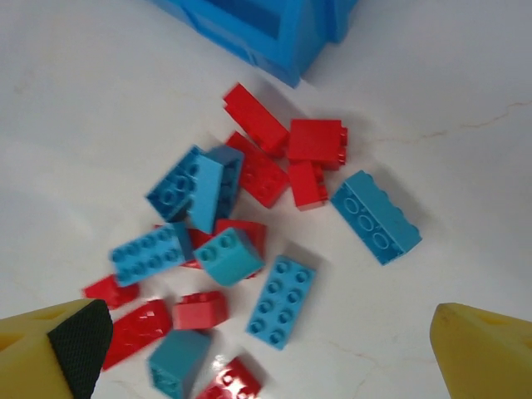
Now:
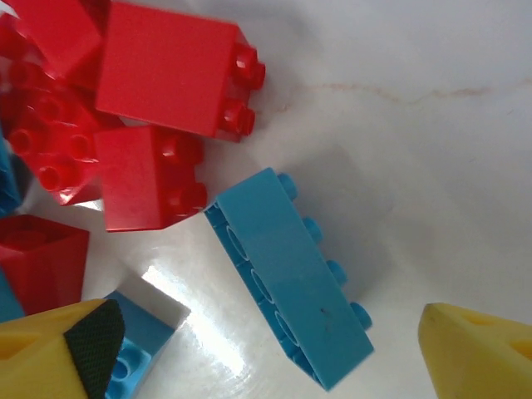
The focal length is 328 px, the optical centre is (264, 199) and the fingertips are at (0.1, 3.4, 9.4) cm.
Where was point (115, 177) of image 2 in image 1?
[297, 183]
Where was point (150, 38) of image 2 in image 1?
[308, 129]
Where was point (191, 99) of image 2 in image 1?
[326, 148]
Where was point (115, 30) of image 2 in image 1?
[294, 128]
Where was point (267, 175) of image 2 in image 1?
[361, 173]
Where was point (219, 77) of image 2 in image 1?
[336, 139]
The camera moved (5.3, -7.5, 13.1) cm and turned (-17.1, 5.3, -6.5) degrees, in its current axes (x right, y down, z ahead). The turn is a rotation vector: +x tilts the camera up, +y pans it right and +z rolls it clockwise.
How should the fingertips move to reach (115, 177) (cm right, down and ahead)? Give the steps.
Same point in image 1: (297, 183)
Lens distortion: small
With the camera's turn undone = (297, 183) rotated by (17.1, -5.3, 6.5) degrees = (275, 83)
Parallax in x = 275 − 115 = 160 px
Pixels from centre = 275 − 264 = 11 px
Depth = (focal length × move right − pixels from centre × move ahead) / parallax = (328 × 5.3 − 11 × 13.1) / 160 = (1738.4 − 144.1) / 160 = 1594.3 / 160 = 10.0 cm
Right of the camera = (x − centre x) × depth / focal length = (115 − 264) × 10.0 / 328 = -4.5 cm
Down from the camera = (y − centre y) × depth / focal length = (177 − 199) × 10.0 / 328 = -0.7 cm
Offset = (right, down, depth) − fingertips = (-4.5, -0.7, 10.0) − (0.1, 3.4, 9.4) = (-4.6, -4.1, 0.6) cm
Is that point where the fingertips would close? no
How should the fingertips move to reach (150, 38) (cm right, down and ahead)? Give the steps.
Same point in image 1: (308, 129)
Lens distortion: small
With the camera's turn undone = (308, 129) rotated by (17.1, -5.3, 6.5) degrees = (295, 22)
Parallax in x = 295 − 150 = 145 px
Pixels from centre = 295 − 264 = 31 px
Depth = (focal length × move right − pixels from centre × move ahead) / parallax = (328 × 5.3 − 31 × 13.1) / 145 = (1738.4 − 406.1) / 145 = 1332.3 / 145 = 9.2 cm
Right of the camera = (x − centre x) × depth / focal length = (150 − 264) × 9.2 / 328 = -3.2 cm
Down from the camera = (y − centre y) × depth / focal length = (38 − 199) × 9.2 / 328 = -4.5 cm
Offset = (right, down, depth) − fingertips = (-3.2, -4.5, 9.2) − (0.1, 3.4, 9.4) = (-3.3, -7.9, -0.2) cm
Is that point where the fingertips would close? no
